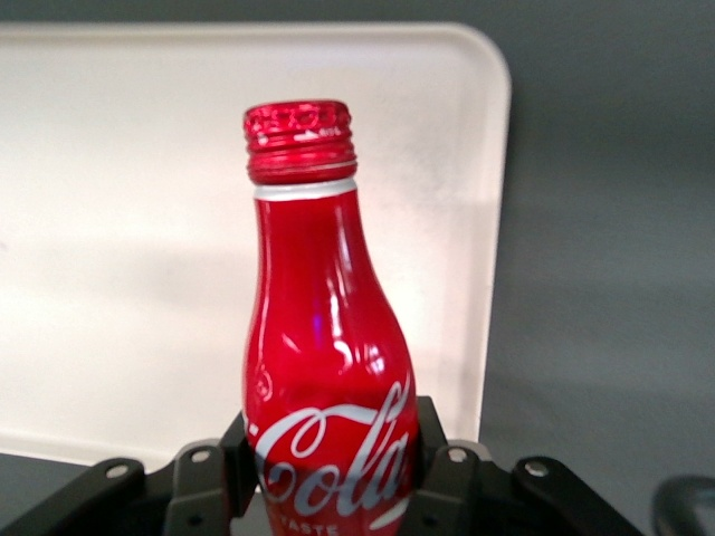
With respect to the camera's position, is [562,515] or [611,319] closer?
[562,515]

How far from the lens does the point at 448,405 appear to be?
247 millimetres

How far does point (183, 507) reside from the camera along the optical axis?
0.265ft

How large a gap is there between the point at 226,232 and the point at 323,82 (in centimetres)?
10.3

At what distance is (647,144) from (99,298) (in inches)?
12.97

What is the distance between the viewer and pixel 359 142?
241 mm

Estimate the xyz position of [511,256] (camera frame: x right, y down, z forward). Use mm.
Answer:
(81, -7, 236)

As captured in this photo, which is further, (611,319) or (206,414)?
(206,414)

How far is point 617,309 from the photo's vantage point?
230 mm

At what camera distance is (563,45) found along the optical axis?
223 millimetres

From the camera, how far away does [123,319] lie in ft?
0.887

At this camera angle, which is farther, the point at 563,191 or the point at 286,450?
the point at 563,191

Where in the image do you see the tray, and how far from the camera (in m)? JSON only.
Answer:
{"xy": [124, 223], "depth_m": 0.265}

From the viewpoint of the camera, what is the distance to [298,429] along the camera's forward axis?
107 millimetres

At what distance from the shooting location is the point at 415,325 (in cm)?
24.5

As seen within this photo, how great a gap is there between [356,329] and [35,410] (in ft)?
0.964

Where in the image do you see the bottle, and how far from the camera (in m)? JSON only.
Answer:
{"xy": [325, 357], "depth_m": 0.104}

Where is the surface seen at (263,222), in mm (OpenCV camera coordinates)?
(-25, -11, 106)

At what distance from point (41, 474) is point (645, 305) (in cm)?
39.2
